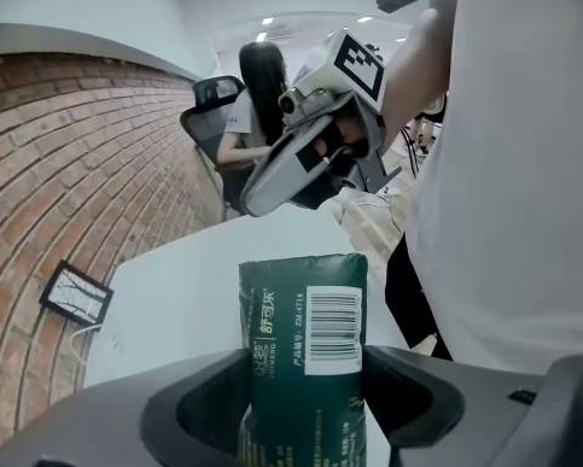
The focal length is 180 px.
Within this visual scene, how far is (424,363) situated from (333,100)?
18.5 centimetres

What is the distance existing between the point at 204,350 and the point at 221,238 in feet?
0.760

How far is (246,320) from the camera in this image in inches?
3.48

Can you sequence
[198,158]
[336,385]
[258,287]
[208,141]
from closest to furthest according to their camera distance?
1. [336,385]
2. [258,287]
3. [208,141]
4. [198,158]

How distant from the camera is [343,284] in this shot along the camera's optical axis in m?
0.084

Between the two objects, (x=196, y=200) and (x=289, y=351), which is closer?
(x=289, y=351)

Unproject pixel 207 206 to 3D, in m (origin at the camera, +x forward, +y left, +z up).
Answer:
(1.411, 0.670, 0.221)

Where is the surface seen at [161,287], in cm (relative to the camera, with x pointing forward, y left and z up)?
(31.9, 26.5, -10.1)

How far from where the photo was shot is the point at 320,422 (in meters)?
0.058

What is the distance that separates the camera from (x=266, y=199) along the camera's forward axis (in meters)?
0.148

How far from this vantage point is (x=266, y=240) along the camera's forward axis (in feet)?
1.146

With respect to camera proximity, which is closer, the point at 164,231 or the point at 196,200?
the point at 164,231

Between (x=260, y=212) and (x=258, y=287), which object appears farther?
(x=260, y=212)

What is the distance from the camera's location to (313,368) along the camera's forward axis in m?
0.068

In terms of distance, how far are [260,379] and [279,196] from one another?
12.7 centimetres

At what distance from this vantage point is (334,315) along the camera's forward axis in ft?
0.256

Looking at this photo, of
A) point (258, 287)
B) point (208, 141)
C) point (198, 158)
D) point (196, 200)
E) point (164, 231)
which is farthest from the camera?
point (198, 158)

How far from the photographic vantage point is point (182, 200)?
1041 mm

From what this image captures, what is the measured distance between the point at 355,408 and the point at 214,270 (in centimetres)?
31.2

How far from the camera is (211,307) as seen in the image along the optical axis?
10.35 inches

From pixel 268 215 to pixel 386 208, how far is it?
143.0cm

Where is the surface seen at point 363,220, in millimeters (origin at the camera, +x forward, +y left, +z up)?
(1436, -592, 119)

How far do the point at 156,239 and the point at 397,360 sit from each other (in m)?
0.880
